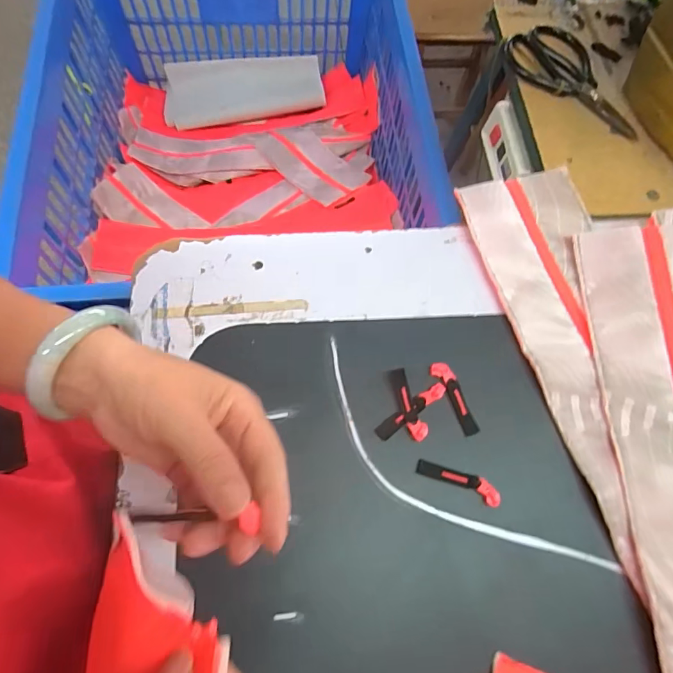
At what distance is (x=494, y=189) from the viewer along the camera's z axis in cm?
45.0

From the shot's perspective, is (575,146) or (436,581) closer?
(436,581)

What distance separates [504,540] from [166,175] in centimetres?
97.6

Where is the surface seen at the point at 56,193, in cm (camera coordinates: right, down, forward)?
(-43.5, -22.2, 70.5)

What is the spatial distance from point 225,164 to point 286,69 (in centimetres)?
27.9

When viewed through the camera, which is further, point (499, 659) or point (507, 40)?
point (507, 40)

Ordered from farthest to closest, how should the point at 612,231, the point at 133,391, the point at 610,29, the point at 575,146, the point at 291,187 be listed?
1. the point at 291,187
2. the point at 610,29
3. the point at 575,146
4. the point at 612,231
5. the point at 133,391

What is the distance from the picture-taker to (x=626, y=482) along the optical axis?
1.182 feet

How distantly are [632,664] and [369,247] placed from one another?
1.242ft

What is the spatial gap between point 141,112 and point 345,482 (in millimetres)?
1054

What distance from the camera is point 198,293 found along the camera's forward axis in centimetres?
40.1

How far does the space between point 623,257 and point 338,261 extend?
26.3 centimetres

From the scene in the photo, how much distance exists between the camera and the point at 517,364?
39.9 centimetres

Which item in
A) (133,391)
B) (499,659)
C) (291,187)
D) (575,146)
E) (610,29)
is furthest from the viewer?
(291,187)

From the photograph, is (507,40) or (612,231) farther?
(507,40)

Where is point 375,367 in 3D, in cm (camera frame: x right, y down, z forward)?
(3.4, 2.7, 38.9)

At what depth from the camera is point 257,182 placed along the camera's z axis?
1.003m

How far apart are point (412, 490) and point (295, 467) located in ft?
0.307

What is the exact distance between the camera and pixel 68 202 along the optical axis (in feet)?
2.408

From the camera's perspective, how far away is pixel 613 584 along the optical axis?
342 millimetres

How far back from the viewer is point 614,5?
23.31 inches

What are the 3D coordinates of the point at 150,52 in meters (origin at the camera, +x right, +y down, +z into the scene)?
(-0.420, -0.643, 1.026)

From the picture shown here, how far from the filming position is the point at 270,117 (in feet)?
3.551
